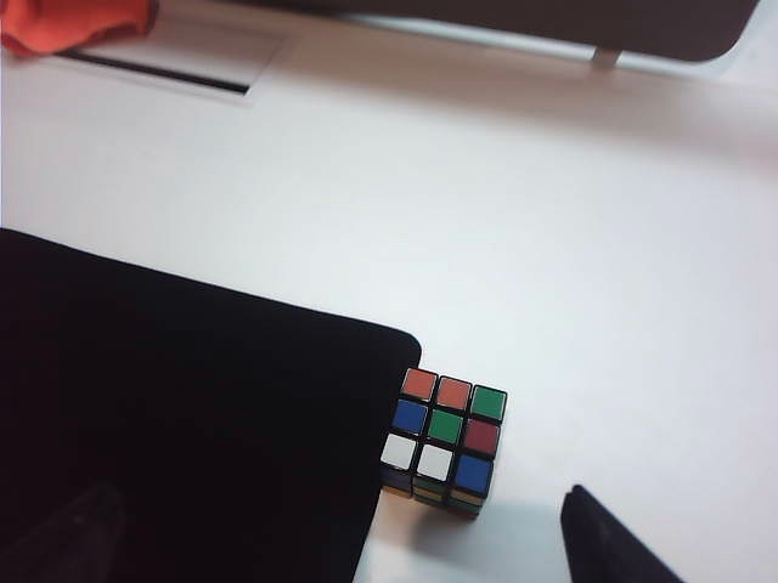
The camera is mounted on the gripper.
how far is the cube @ <444, 434> off the gripper centerline, left or right? In m, please.

Approximately 0.031 m to the right.

Along the line the hand is pointing, how far ahead of the fingertips does the cube @ <444, 434> lie? In m, please.

0.143 m along the approach axis.

